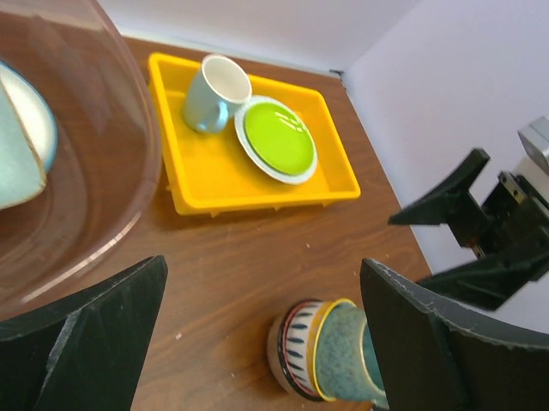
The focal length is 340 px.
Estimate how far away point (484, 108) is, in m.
0.744
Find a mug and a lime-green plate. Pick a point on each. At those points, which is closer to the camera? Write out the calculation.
Mug: pixel (220, 89), depth ≈ 50.3 cm
Lime-green plate: pixel (277, 134), depth ≈ 61.2 cm
Comparison: 50.3 < 61.2
Answer: mug
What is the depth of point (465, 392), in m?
0.066
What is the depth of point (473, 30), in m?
0.739
